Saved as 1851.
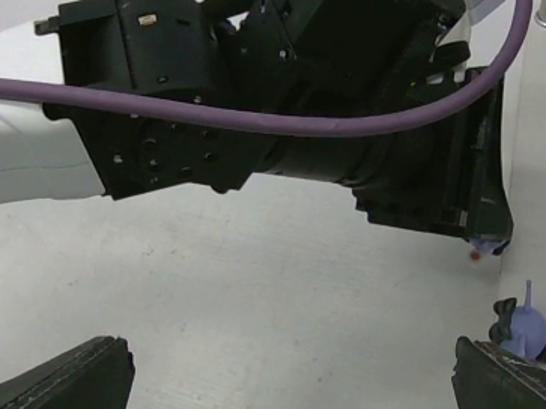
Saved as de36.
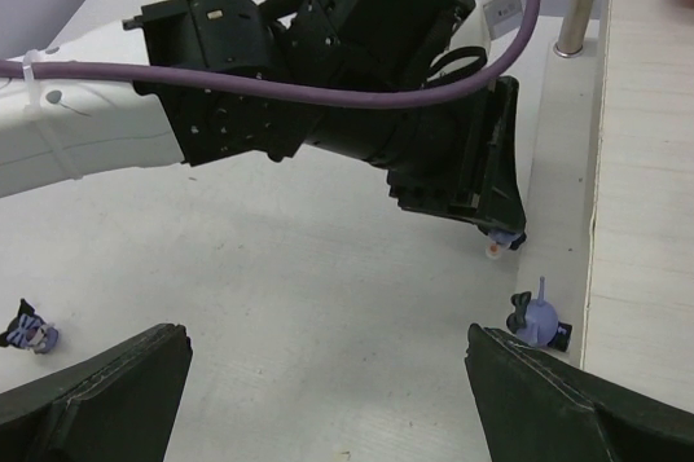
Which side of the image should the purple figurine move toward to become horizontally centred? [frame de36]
left
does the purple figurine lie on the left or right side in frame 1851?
right
